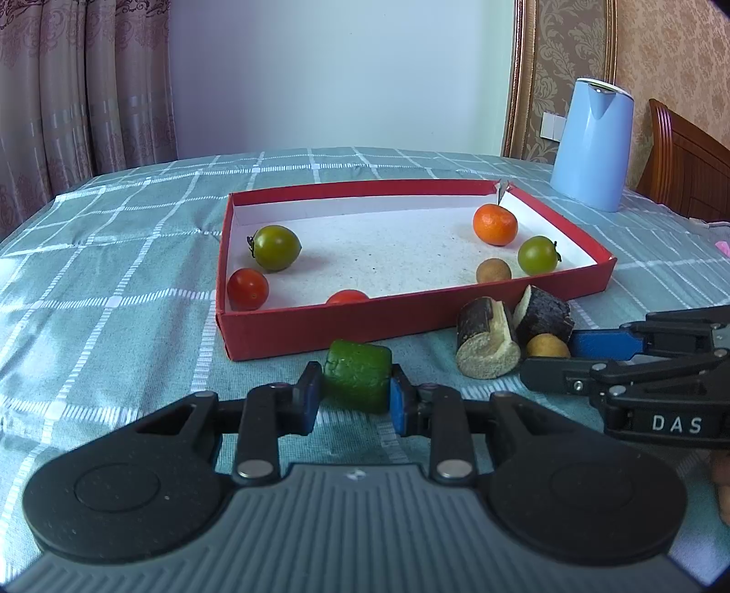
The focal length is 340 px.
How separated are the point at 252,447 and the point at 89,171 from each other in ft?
3.330

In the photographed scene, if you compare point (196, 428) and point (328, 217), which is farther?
point (328, 217)

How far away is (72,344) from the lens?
167mm

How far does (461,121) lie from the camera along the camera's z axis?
1024 millimetres

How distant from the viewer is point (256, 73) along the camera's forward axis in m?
0.976

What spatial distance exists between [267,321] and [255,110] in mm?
1151

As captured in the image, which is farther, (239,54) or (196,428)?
(239,54)

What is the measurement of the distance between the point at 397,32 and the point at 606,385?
1.166m

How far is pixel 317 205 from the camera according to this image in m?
0.327

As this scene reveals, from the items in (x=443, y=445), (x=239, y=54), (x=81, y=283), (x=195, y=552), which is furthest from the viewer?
(x=239, y=54)

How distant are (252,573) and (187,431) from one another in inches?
1.77

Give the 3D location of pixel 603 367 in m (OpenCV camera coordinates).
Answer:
(0.110, 0.035, 0.119)

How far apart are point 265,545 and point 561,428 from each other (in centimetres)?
7.2

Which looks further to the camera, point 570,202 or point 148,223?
point 570,202

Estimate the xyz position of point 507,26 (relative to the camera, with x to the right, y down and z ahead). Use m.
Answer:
(0.504, -0.880, 0.795)

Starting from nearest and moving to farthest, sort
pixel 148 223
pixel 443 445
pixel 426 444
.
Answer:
pixel 443 445 → pixel 426 444 → pixel 148 223

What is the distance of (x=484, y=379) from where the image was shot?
17.2 cm

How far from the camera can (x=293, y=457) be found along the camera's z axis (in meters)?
0.130

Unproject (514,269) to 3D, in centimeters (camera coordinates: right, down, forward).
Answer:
(13.7, -1.8, 27.1)

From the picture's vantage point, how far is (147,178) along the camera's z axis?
0.447m

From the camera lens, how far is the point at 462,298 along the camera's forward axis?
0.619 ft

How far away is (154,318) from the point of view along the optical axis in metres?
0.197

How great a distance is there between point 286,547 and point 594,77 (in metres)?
1.329
